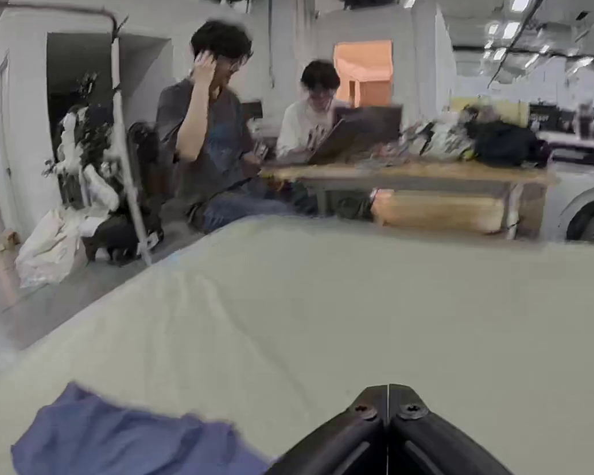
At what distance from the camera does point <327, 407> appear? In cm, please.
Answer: approximately 35.2 centimeters
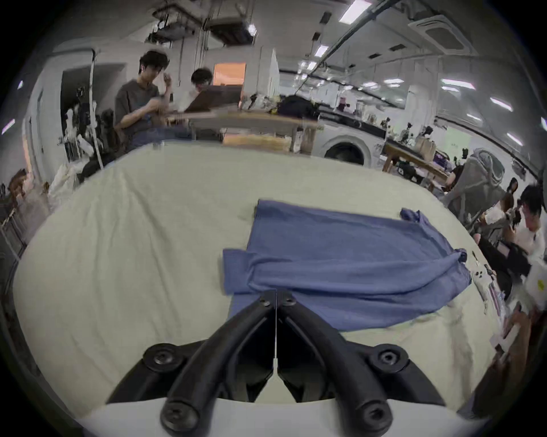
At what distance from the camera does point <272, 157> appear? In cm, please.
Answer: approximately 68.2 centimeters
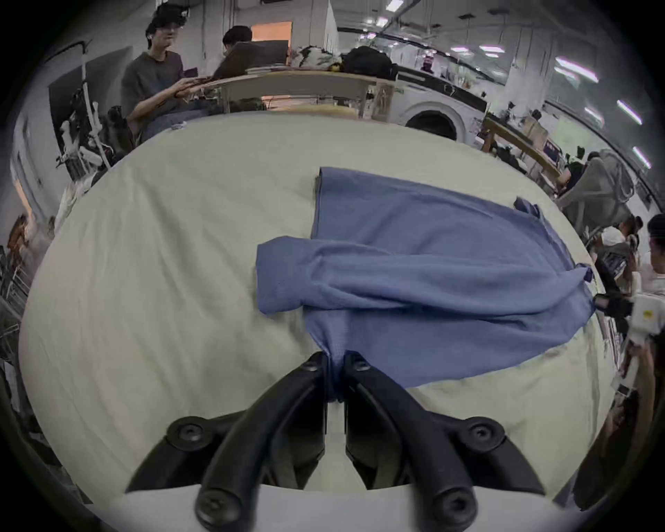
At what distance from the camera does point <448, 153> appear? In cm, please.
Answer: approximately 46.5 centimeters
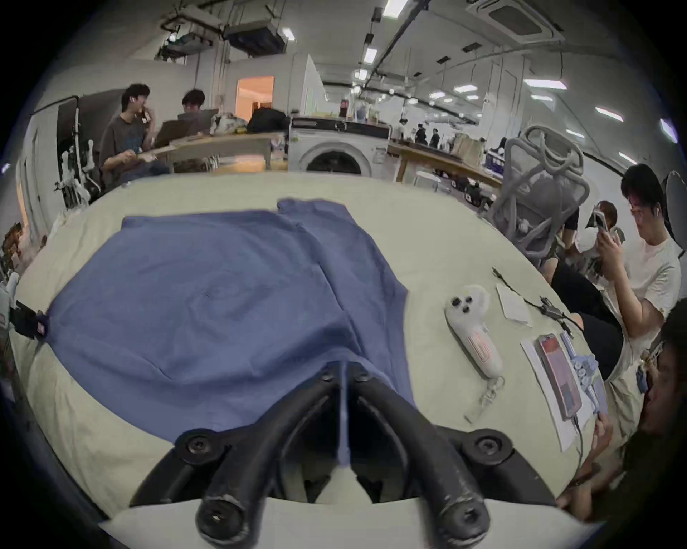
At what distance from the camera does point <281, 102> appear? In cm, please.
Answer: approximately 404.3 centimeters
